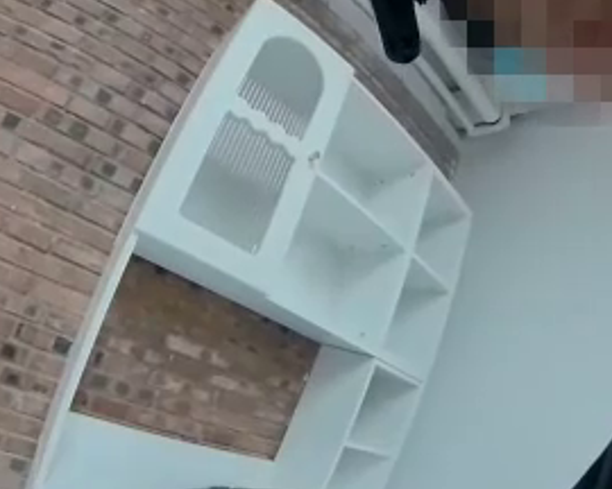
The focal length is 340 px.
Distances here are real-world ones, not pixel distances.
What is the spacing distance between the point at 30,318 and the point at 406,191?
3.840 ft

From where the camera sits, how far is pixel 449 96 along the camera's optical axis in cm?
160.0

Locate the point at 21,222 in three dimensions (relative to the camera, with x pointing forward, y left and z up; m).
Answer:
(0.665, 0.675, 0.088)

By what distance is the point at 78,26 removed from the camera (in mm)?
783

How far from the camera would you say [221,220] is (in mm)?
673

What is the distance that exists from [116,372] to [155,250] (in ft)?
1.27

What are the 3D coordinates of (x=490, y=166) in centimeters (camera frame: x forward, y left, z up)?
(170.6, -91.7, 41.0)

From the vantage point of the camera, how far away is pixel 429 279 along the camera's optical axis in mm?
1144

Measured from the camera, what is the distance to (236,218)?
69.6 cm

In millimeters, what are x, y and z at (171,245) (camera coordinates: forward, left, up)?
(595, 242, 4)

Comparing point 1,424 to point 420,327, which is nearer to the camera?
point 1,424

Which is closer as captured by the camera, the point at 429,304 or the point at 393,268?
the point at 393,268

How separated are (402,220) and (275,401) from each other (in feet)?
2.37

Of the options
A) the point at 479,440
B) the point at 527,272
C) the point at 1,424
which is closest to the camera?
the point at 1,424

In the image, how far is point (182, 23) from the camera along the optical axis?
98.2 centimetres

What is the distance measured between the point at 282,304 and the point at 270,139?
36.0 cm

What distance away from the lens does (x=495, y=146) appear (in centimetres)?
174.6

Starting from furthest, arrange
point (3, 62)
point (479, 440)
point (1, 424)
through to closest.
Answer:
point (479, 440) → point (3, 62) → point (1, 424)

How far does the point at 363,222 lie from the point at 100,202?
707 mm

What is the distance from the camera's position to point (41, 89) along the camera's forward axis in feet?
2.35

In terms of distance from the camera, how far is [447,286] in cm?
118.0

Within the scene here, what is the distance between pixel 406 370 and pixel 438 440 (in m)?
0.41

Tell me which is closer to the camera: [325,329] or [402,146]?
[325,329]
